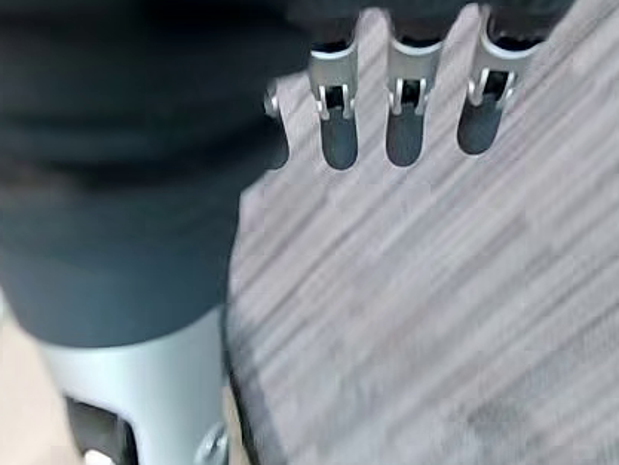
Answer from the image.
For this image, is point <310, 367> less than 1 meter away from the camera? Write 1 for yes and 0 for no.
1

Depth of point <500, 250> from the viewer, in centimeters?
69.1 centimeters

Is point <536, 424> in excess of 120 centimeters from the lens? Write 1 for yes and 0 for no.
0

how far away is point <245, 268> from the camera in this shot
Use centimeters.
104.6 centimeters

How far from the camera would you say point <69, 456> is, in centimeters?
62.8 centimeters

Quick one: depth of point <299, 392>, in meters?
0.842 meters

